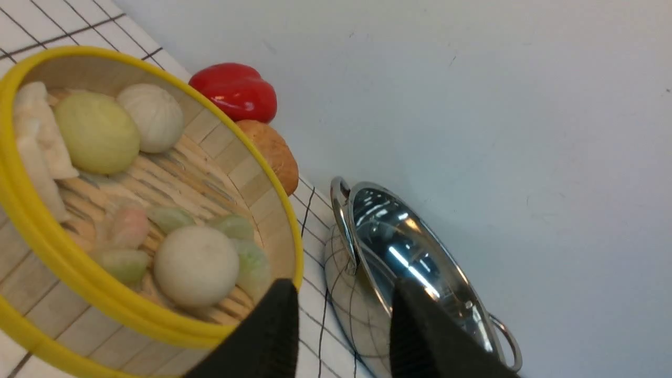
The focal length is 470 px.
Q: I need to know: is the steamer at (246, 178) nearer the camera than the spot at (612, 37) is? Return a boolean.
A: True
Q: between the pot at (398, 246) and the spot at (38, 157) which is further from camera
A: pot at (398, 246)
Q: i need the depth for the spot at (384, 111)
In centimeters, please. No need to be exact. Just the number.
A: 57
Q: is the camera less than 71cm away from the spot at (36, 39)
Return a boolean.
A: True
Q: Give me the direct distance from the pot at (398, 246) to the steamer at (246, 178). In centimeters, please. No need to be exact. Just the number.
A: 27
